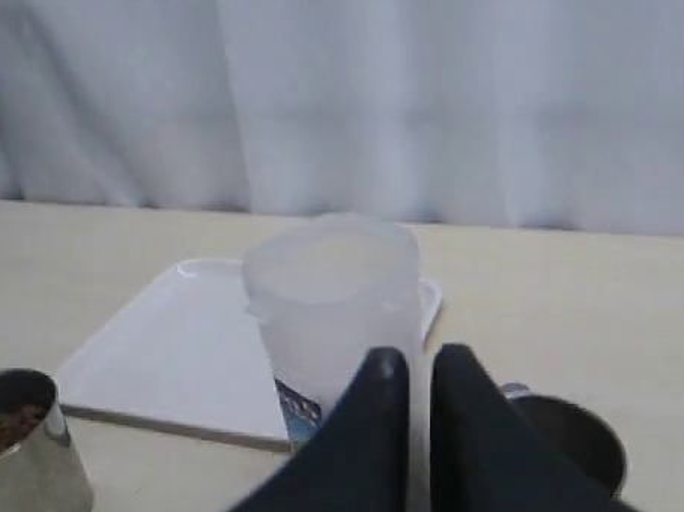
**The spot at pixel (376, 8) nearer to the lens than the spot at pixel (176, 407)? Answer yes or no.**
no

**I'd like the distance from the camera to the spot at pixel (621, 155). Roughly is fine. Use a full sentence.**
The spot at pixel (621, 155) sits 64 centimetres from the camera.

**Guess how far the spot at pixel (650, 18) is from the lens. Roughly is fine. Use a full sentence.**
The scene depth at the spot at pixel (650, 18) is 57 centimetres.

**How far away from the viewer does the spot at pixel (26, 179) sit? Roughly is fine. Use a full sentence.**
In this image, the depth of the spot at pixel (26, 179) is roughly 91 centimetres.

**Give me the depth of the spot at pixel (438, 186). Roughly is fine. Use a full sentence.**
Seen from the camera, the spot at pixel (438, 186) lies at a depth of 72 centimetres.

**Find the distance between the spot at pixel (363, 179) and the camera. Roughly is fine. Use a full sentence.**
The scene depth at the spot at pixel (363, 179) is 74 centimetres.

